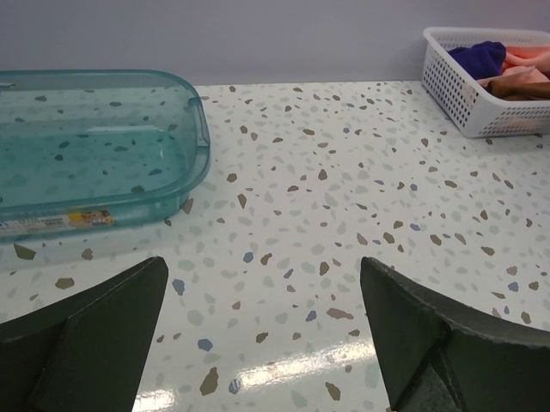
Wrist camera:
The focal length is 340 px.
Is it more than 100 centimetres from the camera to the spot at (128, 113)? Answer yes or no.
no
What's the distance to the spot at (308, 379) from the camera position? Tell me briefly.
It's 34.0 centimetres away.
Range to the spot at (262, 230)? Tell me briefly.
I'd say 44.5 centimetres.
